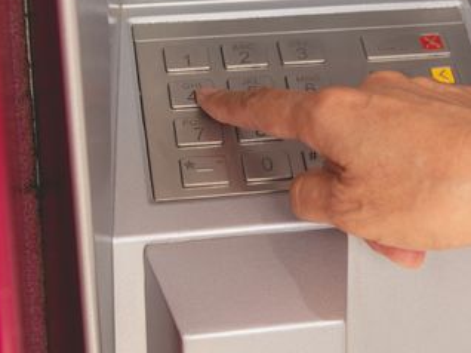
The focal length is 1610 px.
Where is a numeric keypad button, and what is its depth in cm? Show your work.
Pixel: (265, 166)
Endpoints: (242, 166), (291, 166)
Apparent size = 291 - 242 = 49 px
Physical size ≈ 2.3 cm
Distance from the camera = focal length * physical size / apparent size = 1610 * 2.3 / 49 = 75.6 cm
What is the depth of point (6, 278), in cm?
57.8
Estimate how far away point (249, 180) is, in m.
0.751
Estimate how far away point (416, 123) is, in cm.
66.0
